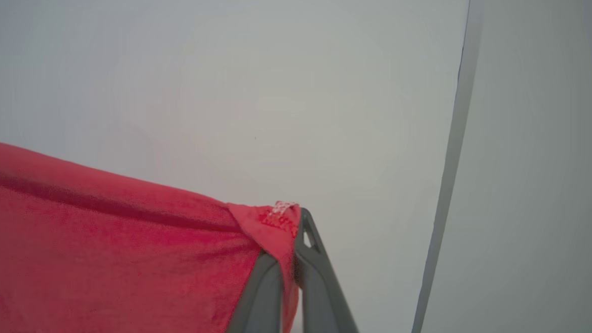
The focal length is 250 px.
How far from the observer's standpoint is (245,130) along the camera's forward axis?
0.402 meters

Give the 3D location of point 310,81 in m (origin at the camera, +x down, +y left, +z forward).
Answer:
(-0.132, -0.022, 0.386)

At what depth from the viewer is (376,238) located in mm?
446

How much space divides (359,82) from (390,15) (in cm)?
10.7

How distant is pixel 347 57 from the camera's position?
38.2 centimetres

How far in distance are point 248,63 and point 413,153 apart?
311 mm

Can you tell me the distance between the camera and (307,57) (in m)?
0.377

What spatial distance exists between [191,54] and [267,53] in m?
0.120

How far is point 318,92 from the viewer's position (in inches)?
15.38

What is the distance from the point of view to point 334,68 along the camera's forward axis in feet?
1.254

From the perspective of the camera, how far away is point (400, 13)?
375 millimetres

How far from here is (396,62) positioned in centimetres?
38.9

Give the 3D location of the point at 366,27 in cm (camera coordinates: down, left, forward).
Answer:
(-21.0, -10.6, 37.7)

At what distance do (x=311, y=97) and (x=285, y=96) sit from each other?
4.1 centimetres

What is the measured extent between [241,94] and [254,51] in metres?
0.067

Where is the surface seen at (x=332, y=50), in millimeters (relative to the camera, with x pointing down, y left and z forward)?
(-177, -55, 378)

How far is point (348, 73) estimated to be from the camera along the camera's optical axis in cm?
38.6

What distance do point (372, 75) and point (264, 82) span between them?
0.169 meters
